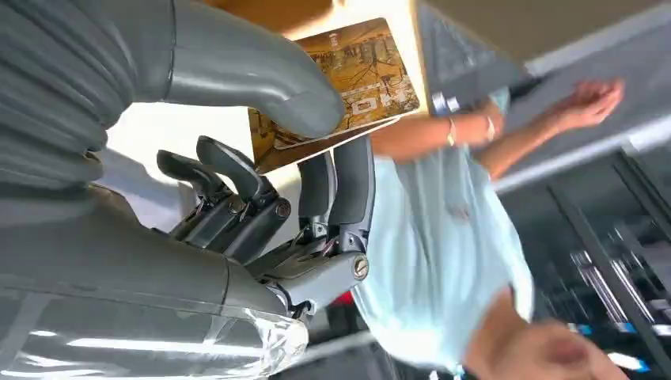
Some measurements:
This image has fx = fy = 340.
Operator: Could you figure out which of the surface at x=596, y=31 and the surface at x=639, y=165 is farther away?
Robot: surface at x=639, y=165
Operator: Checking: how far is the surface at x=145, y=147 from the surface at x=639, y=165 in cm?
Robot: 432.7
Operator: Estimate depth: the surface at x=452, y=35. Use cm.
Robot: 42.8
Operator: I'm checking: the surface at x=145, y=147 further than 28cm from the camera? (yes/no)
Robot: Yes.
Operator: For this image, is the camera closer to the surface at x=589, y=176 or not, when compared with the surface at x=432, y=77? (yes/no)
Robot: No.
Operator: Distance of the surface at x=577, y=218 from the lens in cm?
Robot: 337.8
